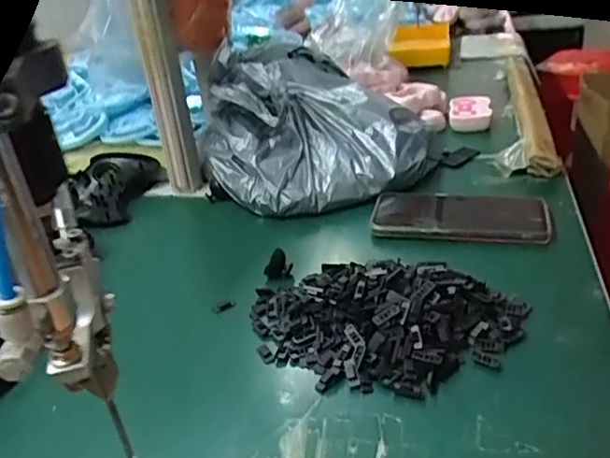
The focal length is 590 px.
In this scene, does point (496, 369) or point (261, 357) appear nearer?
point (496, 369)

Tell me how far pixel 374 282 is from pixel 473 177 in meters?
0.25

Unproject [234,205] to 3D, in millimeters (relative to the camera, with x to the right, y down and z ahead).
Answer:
(-78, -27, 661)

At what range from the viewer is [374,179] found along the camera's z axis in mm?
621

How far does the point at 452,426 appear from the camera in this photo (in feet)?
1.18

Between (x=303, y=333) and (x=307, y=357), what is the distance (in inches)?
0.94

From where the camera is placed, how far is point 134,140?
31.88 inches

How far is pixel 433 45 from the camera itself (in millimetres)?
926

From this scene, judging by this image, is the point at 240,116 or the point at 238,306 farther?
the point at 240,116

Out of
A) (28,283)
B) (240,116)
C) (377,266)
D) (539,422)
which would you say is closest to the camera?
(28,283)

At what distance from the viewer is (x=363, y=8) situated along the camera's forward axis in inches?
42.70

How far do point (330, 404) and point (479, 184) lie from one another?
0.33 metres

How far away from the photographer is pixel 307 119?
2.197ft

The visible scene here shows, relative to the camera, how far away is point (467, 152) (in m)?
0.69

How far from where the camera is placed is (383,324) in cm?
41.8

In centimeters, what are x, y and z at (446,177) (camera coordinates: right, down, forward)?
(15.5, -5.7, 64.7)

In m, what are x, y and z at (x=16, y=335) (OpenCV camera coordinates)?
(-0.076, 0.028, 0.156)

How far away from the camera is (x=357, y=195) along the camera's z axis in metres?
0.62

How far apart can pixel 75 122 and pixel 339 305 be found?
0.55m

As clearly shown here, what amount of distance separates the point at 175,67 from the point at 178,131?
2.80 inches

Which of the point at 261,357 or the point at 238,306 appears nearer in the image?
the point at 261,357

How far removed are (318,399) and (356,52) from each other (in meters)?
0.70

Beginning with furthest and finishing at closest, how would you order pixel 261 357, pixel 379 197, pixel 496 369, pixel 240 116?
pixel 240 116, pixel 379 197, pixel 261 357, pixel 496 369
